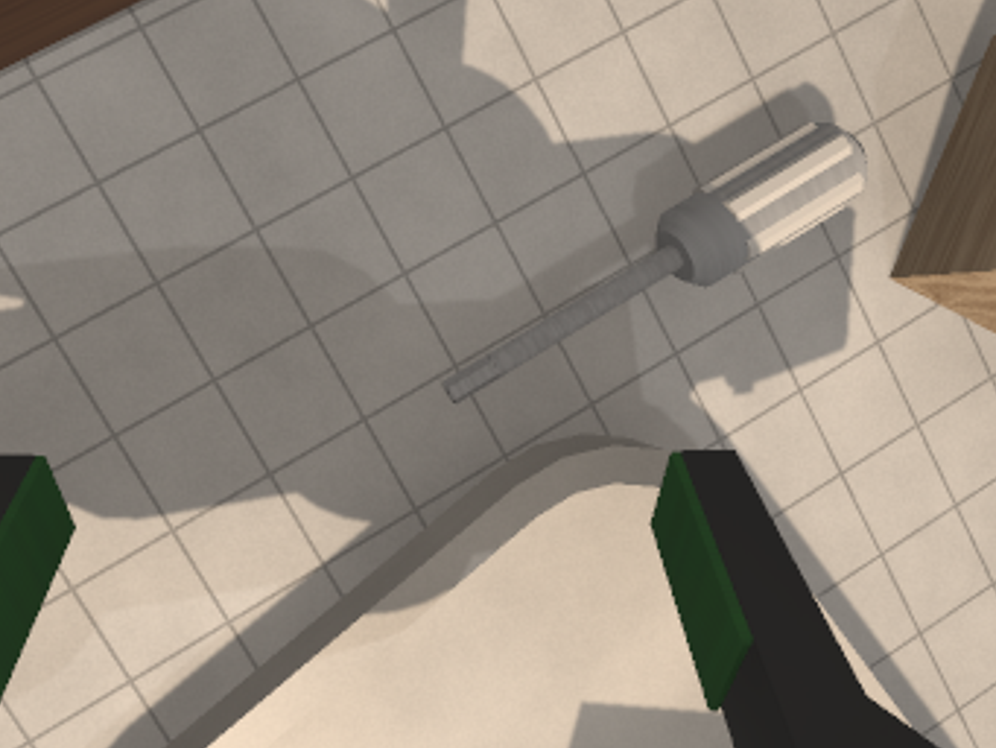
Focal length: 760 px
<question>Could you tell me how far to the left or right the screwdriver is from the fingers?
Options: 6.5 cm to the left | 6.5 cm to the right</question>
<answer>6.5 cm to the right</answer>
<question>Tell the distance of the fingers tips to pixel (860, 229).
Options: 12.3 cm | 6.8 cm</question>
<answer>12.3 cm</answer>
<question>Pixel (877, 165) right of the gripper?
Options: No | Yes</question>
<answer>Yes</answer>
